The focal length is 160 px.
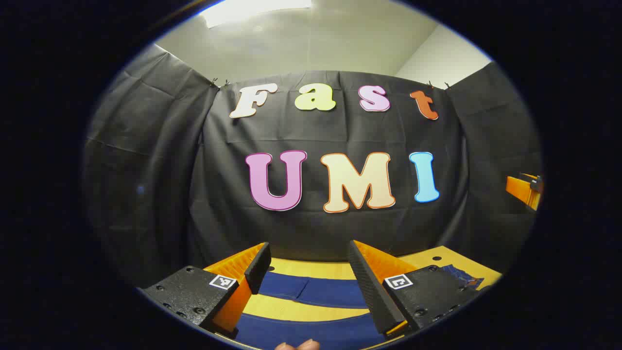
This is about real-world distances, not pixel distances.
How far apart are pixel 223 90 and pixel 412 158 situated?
119.3cm

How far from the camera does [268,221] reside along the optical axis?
643 mm

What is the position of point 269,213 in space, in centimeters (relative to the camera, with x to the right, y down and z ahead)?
(-17.7, 18.0, 64.6)

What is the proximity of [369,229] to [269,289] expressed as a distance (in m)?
0.50

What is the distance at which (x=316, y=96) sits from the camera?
68.7 centimetres

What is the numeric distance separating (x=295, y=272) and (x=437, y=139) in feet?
3.46

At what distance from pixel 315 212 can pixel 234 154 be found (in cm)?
48.7

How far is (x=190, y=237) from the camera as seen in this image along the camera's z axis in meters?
0.64

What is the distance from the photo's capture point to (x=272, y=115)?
27.08 inches

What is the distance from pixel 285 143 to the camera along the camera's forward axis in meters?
0.67

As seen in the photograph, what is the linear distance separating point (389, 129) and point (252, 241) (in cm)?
89.2

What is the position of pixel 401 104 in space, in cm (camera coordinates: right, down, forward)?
(49.0, -44.9, 64.9)

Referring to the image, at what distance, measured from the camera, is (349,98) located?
2.195ft

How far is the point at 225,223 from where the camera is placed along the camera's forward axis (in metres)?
0.66

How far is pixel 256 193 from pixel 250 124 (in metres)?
0.38

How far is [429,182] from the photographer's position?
607 mm

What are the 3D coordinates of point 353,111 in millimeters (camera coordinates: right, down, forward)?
(204, -358, 666)

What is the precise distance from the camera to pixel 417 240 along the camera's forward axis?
0.59 meters
